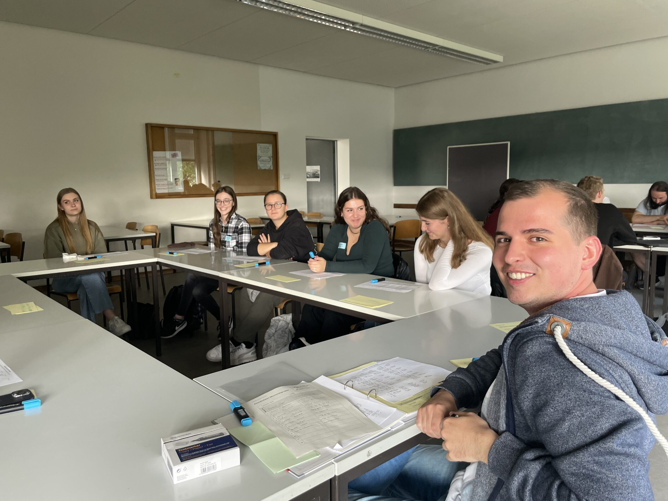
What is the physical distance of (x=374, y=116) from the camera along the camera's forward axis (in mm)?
9320

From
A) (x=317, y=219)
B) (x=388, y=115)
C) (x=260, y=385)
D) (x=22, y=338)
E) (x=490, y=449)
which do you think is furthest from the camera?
(x=388, y=115)

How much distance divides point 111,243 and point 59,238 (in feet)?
8.53

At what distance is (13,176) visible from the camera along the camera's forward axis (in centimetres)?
559

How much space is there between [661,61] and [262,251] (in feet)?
20.0

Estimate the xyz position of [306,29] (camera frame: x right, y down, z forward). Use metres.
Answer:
(-0.33, -2.67, 5.86)

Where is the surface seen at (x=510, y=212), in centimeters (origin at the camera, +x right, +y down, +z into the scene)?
(37, -8, 101)

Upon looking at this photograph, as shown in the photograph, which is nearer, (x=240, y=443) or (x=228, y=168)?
(x=240, y=443)

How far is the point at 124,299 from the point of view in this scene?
485 cm

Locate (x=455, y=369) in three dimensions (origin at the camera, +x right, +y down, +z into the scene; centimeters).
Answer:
(36, 35, 144)

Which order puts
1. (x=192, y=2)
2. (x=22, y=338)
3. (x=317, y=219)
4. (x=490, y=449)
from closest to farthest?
(x=490, y=449) < (x=22, y=338) < (x=192, y=2) < (x=317, y=219)

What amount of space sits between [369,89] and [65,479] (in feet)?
29.6

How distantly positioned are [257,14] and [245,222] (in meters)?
2.61

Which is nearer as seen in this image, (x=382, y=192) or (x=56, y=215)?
(x=56, y=215)

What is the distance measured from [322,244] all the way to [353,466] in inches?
112

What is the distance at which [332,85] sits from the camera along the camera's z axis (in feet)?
28.2

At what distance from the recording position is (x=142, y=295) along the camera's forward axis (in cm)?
530

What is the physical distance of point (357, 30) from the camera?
5.70 m

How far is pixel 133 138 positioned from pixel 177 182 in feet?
2.68

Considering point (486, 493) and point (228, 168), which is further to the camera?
point (228, 168)

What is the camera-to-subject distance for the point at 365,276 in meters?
2.93

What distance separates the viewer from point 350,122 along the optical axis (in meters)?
8.95

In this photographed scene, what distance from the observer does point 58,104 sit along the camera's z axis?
5812mm
